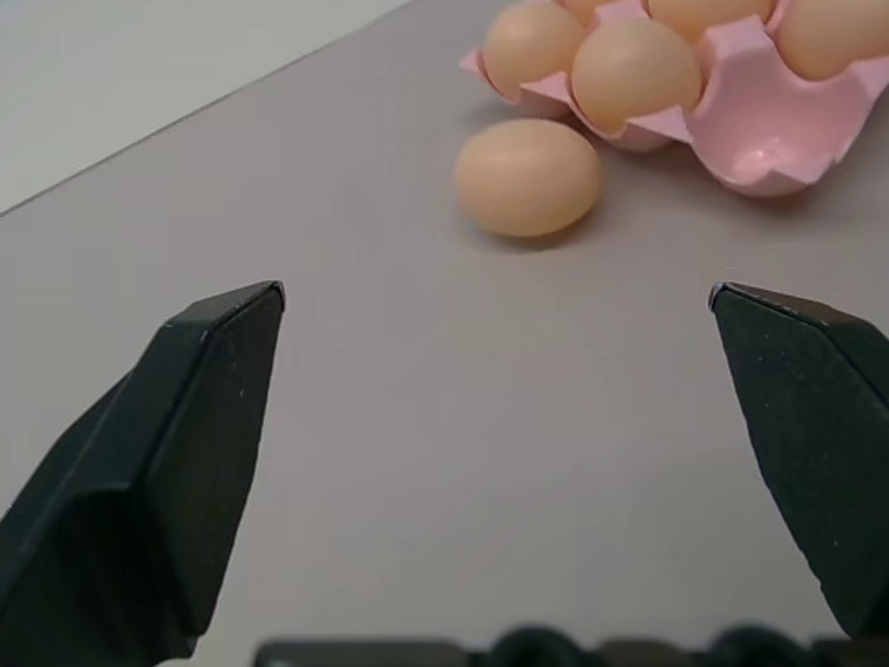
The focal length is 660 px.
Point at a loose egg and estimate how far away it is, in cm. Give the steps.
Location: (528, 176)
Opposite edges: (453, 178), (604, 178)
Apparent size = 604 - 453 = 151 px
Real size ≈ 5.0 cm
Depth = focal length * real size / apparent size = 660 * 5.0 / 151 = 21.9 cm
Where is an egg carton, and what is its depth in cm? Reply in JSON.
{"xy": [768, 136], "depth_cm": 21.3}
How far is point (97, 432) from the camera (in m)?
0.06
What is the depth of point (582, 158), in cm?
21.4
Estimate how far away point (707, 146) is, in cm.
21.0
